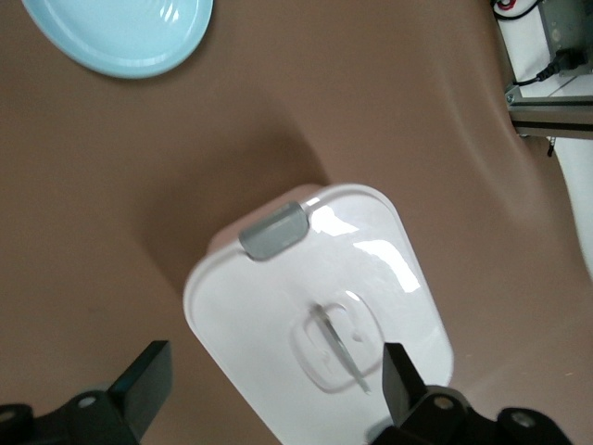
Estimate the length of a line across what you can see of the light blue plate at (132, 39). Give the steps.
True size ~ 14.8 cm
Edges: (49, 38), (200, 38)
Size in pixels = 200 - 49 = 151 px
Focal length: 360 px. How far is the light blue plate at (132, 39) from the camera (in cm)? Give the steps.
Depth = focal length * true size / size in pixels = 360 * 14.8 / 151 = 35.3 cm
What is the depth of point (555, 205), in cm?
61.2
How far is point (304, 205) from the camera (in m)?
0.342
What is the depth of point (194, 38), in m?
0.392
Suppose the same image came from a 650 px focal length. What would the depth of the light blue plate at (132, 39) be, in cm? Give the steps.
Depth = focal length * true size / size in pixels = 650 * 14.8 / 151 = 63.7 cm
